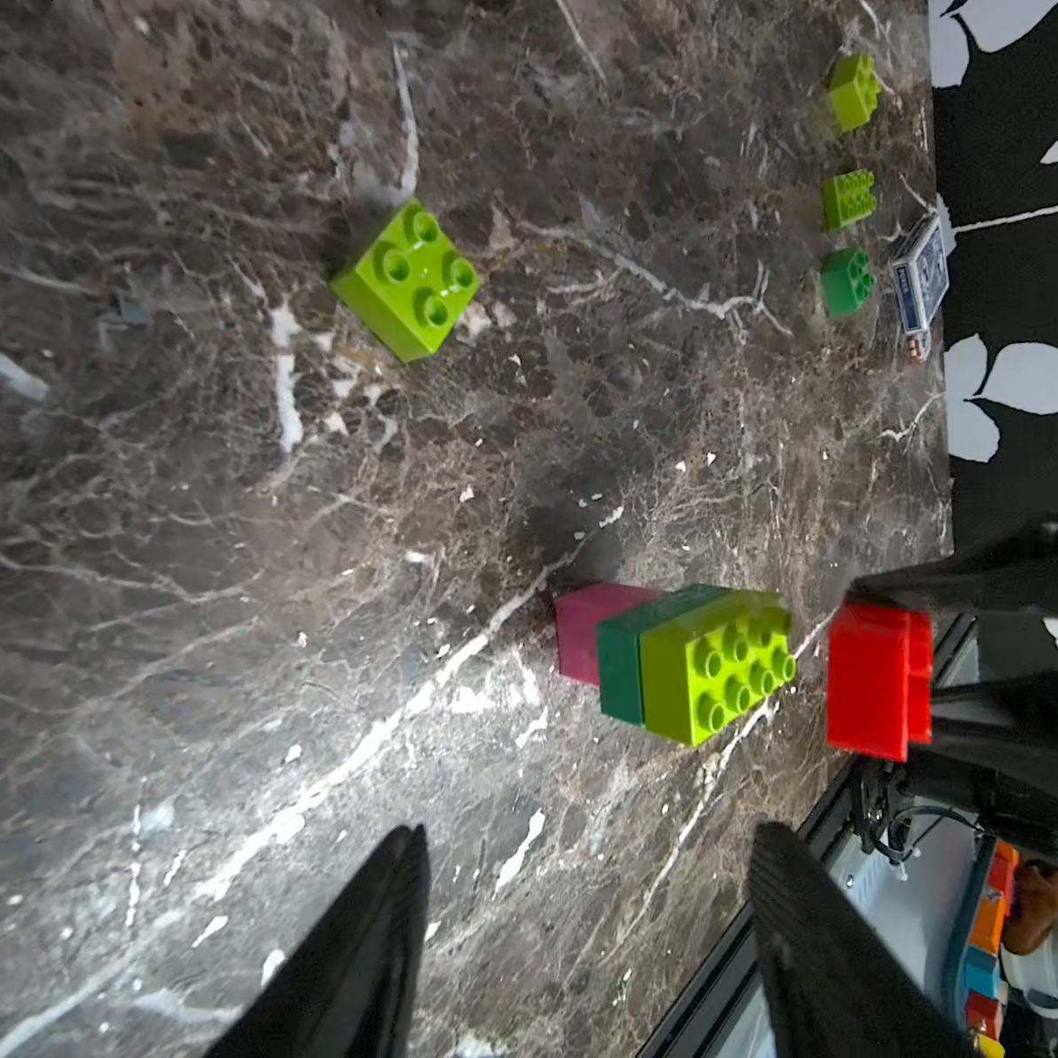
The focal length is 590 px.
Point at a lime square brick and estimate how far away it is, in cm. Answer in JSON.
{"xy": [409, 288], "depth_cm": 17.8}
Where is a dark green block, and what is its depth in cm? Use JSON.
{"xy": [614, 633], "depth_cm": 20.2}
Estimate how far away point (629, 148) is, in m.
0.276
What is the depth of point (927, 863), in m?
0.614
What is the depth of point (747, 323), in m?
0.352
